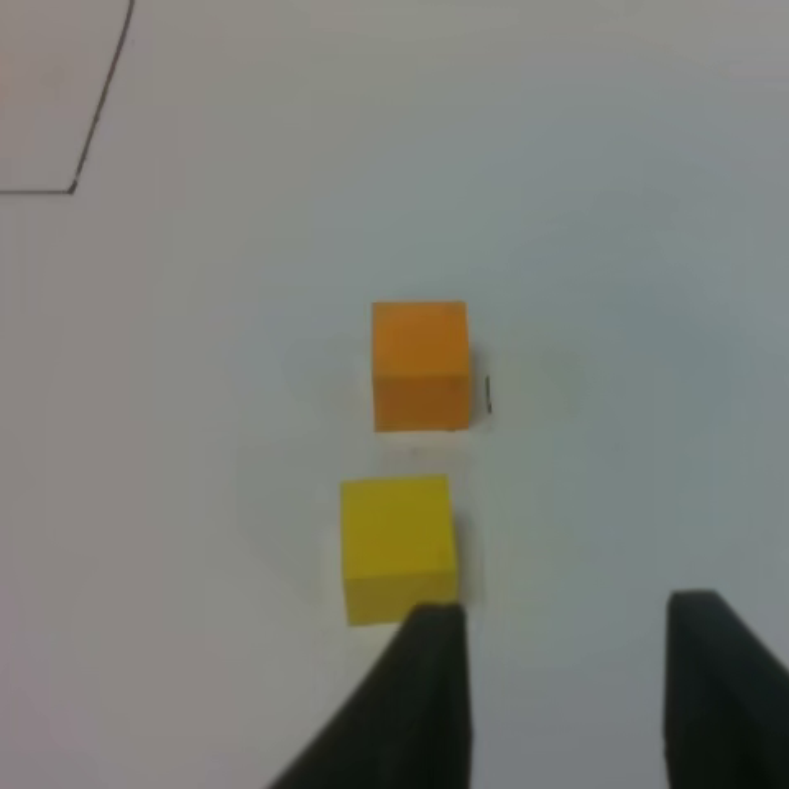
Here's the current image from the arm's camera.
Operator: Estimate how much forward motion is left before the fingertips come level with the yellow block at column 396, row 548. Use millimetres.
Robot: 202 millimetres
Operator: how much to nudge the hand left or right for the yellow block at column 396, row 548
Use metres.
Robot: left 0.046 metres
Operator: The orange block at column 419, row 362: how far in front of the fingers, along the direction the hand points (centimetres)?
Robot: 27.1 centimetres
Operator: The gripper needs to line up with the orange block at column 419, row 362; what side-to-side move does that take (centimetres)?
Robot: left 4.2 centimetres
